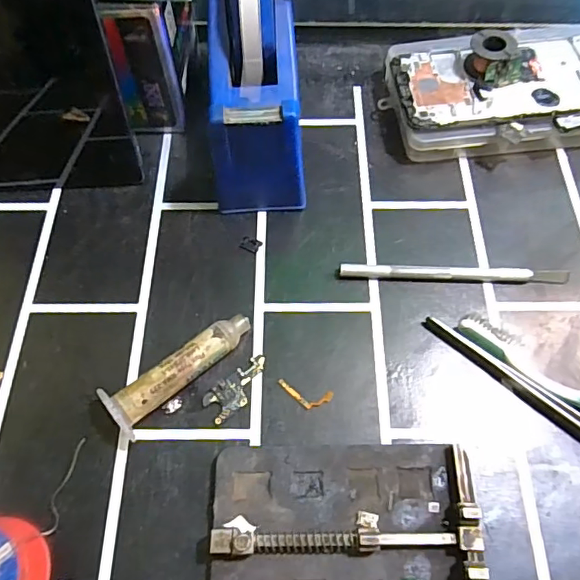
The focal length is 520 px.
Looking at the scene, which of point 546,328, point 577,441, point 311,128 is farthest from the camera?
point 311,128

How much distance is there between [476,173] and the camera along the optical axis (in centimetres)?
35.9

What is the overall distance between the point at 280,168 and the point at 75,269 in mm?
144

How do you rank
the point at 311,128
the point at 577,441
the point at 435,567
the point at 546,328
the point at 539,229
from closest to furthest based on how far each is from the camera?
the point at 435,567 → the point at 577,441 → the point at 546,328 → the point at 539,229 → the point at 311,128

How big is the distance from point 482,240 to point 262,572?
0.234 metres

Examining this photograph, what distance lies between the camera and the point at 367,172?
1.186 ft

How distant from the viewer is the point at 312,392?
0.289 m

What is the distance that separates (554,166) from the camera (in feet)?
1.197

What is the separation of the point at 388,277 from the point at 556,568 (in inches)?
6.77

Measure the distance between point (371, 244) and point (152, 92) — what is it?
17.8 centimetres

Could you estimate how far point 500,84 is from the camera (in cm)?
35.3

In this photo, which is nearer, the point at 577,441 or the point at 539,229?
the point at 577,441

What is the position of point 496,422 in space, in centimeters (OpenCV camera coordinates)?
(11.2, 7.2, 28.1)

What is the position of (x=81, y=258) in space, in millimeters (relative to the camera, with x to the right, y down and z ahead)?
(-133, -20, 330)

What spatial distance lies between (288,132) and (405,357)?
145 mm

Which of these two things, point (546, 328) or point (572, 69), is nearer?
point (546, 328)

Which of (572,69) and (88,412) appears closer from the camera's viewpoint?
(88,412)

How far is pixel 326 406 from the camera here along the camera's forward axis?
28.6 centimetres

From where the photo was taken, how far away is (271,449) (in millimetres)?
270

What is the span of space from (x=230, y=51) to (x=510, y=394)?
0.882ft

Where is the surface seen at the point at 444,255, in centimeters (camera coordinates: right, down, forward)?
(9.8, -2.2, 32.9)

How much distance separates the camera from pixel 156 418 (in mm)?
281

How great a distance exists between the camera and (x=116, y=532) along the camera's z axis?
0.851ft
